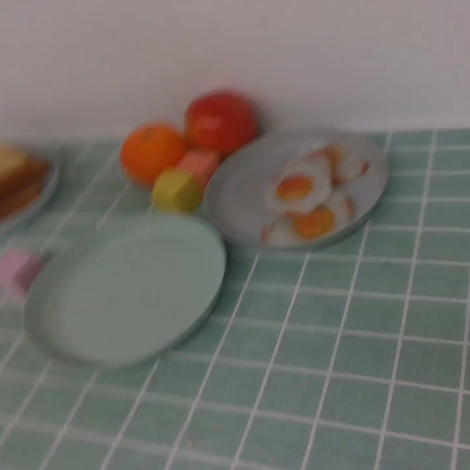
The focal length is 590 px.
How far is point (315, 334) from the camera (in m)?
0.476
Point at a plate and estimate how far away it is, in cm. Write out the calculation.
Location: (124, 292)
Opposite edges: (27, 334), (225, 257)
Size in the image = sqrt((225 - 27)^2 + (334 - 257)^2) = 212 px
True size: about 18.5 cm
Depth = focal length * true size / size in the image = 590 * 18.5 / 212 = 51.5 cm
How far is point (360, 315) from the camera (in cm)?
47.9
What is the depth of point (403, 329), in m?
0.461
